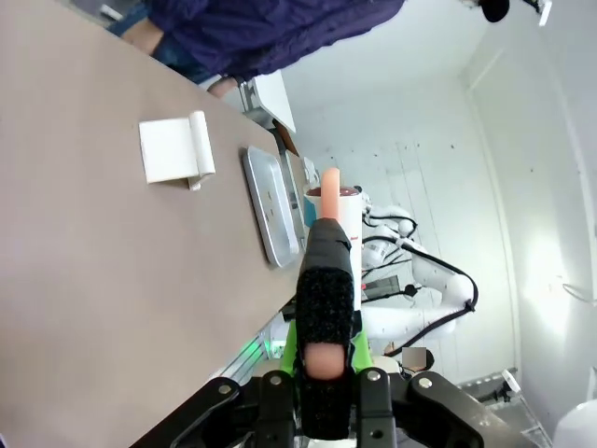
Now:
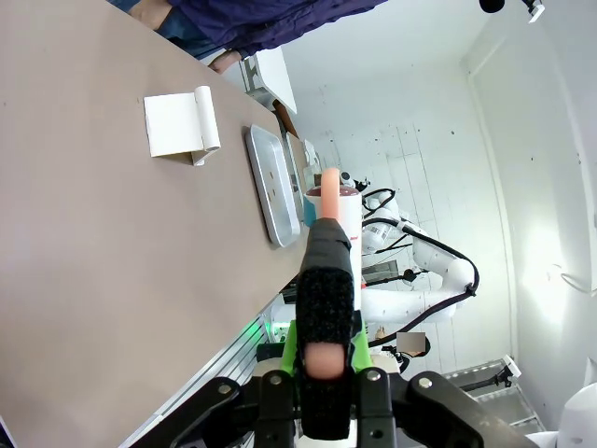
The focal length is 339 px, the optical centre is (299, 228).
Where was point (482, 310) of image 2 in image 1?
[484, 323]
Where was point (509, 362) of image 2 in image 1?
[508, 377]
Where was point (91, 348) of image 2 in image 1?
[90, 371]
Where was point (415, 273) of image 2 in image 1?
[416, 288]
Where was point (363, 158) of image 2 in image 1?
[363, 174]
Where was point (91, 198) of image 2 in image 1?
[88, 225]
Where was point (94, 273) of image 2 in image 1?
[92, 298]
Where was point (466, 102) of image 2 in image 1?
[465, 115]
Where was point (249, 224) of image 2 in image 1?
[246, 245]
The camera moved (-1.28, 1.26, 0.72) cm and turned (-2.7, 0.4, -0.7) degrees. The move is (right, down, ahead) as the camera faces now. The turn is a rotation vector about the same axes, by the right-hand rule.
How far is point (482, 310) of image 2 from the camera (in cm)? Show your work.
Match in image 1: (484, 323)
Lens distortion: too large to triangulate
Depth ≈ 358.7 cm
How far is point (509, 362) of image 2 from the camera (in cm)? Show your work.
Match in image 1: (508, 377)
Lens distortion: too large to triangulate
Depth ≈ 63.8 cm
